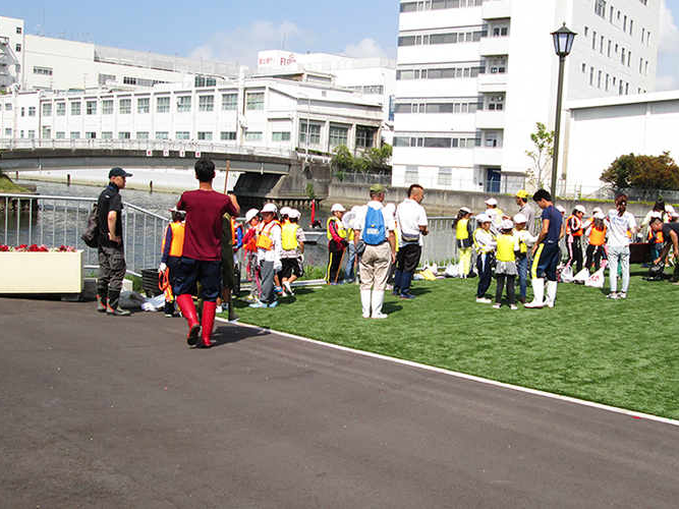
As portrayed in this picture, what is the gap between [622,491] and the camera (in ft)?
13.7

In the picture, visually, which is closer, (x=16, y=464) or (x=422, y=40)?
(x=16, y=464)

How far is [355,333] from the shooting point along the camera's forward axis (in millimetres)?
8440

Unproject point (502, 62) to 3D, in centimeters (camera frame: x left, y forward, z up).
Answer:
(-1395, 5685, 1645)

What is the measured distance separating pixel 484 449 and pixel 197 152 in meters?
50.4

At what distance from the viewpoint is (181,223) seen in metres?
9.30

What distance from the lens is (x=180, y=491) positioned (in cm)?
410

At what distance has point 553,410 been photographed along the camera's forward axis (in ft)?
18.6

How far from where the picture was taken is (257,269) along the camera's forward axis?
10548 mm

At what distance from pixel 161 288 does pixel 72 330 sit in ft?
5.88

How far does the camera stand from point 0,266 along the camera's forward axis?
978cm

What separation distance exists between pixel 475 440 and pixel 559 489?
34.8 inches

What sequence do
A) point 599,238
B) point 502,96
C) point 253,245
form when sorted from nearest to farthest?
point 253,245, point 599,238, point 502,96

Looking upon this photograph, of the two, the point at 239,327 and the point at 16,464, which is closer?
the point at 16,464

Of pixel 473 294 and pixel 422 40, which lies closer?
pixel 473 294

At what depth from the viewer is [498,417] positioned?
5.48 metres

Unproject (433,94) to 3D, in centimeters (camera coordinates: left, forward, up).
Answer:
(-868, 6191, 1485)

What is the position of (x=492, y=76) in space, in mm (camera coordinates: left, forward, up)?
(-13067, 56859, 15212)

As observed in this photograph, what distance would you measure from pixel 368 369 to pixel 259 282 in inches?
162

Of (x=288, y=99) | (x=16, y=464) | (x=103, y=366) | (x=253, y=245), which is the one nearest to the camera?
(x=16, y=464)

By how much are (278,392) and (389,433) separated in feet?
4.26

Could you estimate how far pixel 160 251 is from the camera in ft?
44.0

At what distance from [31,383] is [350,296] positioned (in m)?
6.18
